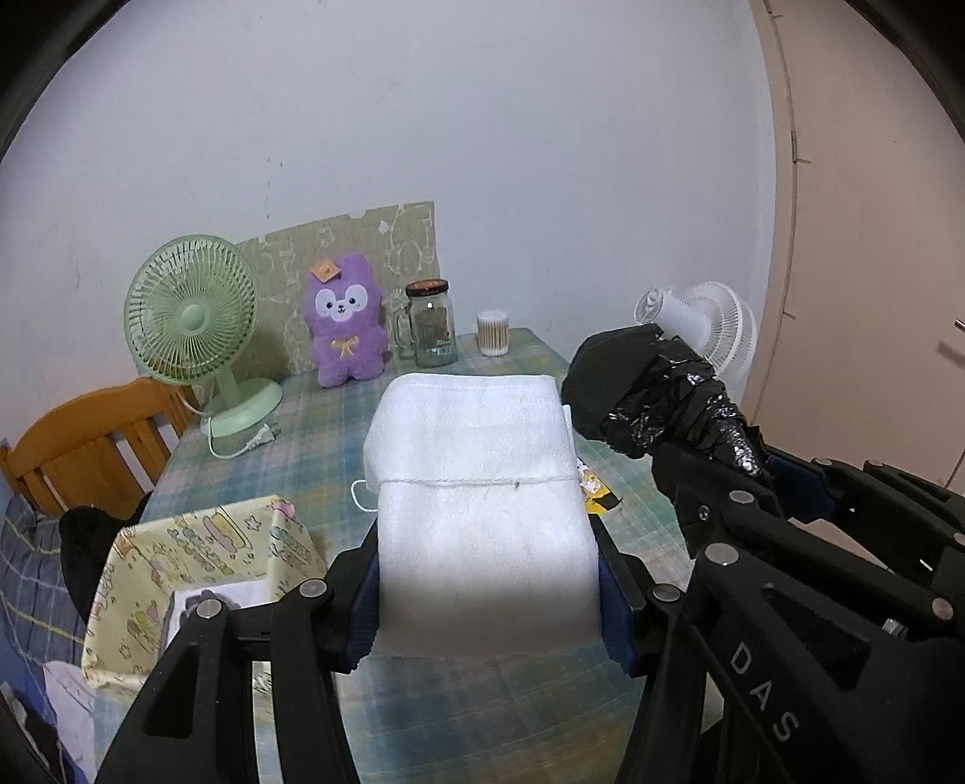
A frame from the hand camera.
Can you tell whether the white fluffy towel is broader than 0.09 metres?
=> no
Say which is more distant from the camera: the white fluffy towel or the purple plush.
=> the purple plush
